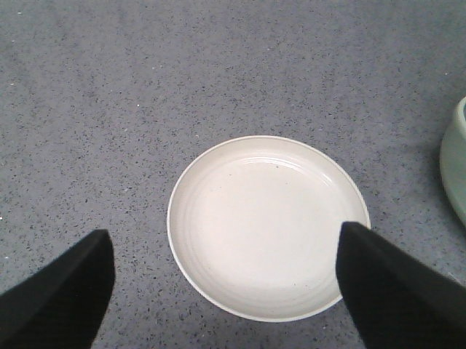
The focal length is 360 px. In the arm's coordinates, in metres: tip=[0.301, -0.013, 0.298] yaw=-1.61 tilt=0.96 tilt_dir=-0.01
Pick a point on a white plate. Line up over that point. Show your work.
White plate: pixel (259, 206)
Going straight down, the gripper lands at: (226, 342)
Offset right in the image ≈ 0.035 m
Offset up in the image ≈ 0.126 m
Image right, in the arm's axes = (cos(yaw), sin(yaw)) = (cos(-1.61), sin(-1.61)) = (-0.039, -0.999)
Image up, in the arm's axes = (-sin(yaw), cos(yaw)) = (0.999, -0.039)
Move = offset right × image right + offset up × image up = 0.035 × (-0.039, -0.999) + 0.126 × (0.999, -0.039) = (0.125, -0.040) m
Target = tip + move = (0.301, -0.013) + (0.125, -0.040) = (0.426, -0.053) m
Distance to move = √(0.125² + (-0.040)²) = 0.131 m
Lined up already (within 0.02 m)? 0.131 ≥ 0.02, so no
